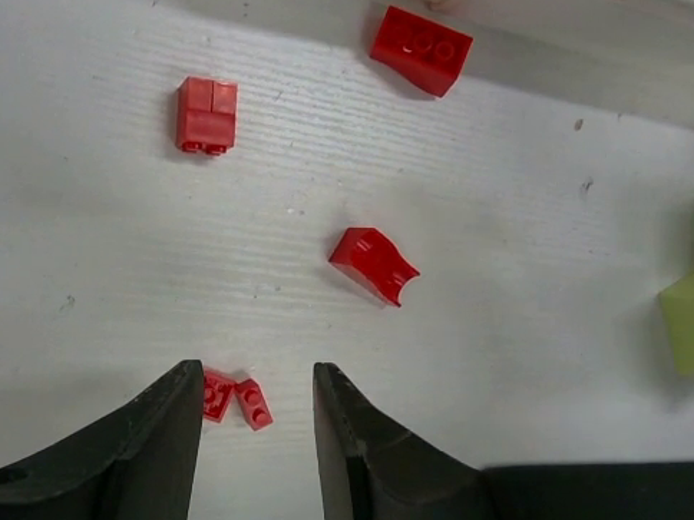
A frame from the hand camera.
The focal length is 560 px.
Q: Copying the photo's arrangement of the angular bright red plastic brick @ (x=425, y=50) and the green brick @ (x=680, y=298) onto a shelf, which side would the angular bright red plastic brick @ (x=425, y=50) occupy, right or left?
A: left
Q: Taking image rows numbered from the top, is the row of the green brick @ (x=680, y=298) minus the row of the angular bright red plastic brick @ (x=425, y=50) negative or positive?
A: positive
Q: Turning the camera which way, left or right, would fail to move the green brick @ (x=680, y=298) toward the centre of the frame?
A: left
